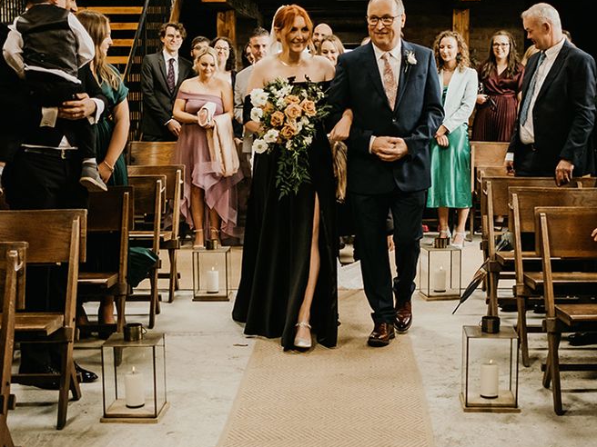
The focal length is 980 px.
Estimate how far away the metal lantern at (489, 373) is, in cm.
429.3
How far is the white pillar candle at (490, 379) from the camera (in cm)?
429.7
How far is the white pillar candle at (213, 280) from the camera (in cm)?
699.4
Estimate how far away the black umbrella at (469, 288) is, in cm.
577.0
